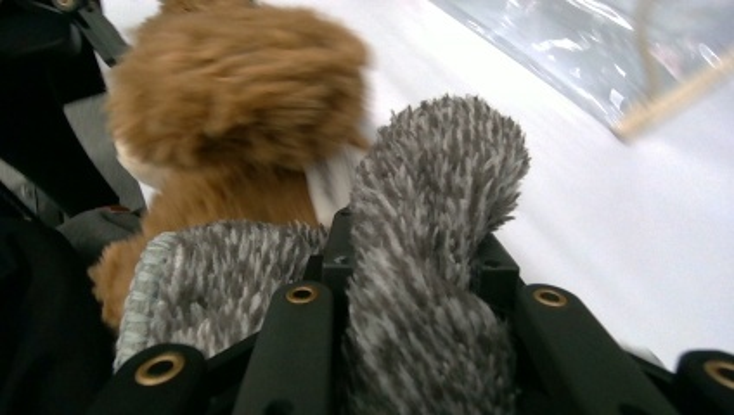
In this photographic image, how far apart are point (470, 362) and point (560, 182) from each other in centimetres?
20.2

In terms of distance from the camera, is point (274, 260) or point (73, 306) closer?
point (274, 260)

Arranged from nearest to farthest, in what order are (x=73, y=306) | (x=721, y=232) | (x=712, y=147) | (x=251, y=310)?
1. (x=251, y=310)
2. (x=721, y=232)
3. (x=712, y=147)
4. (x=73, y=306)

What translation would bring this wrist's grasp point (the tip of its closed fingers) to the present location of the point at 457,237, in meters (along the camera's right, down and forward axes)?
(0.010, 0.000, -0.033)

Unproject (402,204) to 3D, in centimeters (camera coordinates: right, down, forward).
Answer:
(0.8, -0.1, 8.2)

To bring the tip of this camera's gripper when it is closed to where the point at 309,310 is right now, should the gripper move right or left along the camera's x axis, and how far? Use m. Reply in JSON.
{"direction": "left", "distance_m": 0.019}

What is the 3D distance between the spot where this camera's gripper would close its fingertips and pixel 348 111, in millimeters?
73

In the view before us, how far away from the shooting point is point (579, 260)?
0.677 ft

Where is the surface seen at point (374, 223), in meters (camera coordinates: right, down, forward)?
(0.002, 0.004, 0.082)

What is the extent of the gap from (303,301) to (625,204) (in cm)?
22.2

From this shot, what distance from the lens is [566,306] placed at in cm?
6.8

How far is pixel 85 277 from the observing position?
0.296m

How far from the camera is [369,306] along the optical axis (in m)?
0.070

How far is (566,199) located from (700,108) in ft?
0.384

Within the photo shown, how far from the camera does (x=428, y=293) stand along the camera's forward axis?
0.070 metres

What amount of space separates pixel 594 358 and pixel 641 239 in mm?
193

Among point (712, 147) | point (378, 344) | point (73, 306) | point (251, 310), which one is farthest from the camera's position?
point (73, 306)

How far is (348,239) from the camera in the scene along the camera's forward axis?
0.089 m

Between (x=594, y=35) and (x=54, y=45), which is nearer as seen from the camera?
(x=594, y=35)

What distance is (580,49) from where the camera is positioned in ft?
0.963

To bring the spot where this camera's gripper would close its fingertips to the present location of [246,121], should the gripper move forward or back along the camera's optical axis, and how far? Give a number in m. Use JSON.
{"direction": "forward", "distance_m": 0.045}

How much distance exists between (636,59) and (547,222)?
0.533ft

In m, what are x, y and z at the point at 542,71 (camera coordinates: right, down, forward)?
(0.135, -0.104, 0.287)

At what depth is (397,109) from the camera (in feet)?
0.947

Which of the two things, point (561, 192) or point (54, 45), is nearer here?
point (561, 192)

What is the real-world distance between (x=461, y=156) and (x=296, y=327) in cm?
5.3

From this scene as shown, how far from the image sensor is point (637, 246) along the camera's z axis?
205 mm
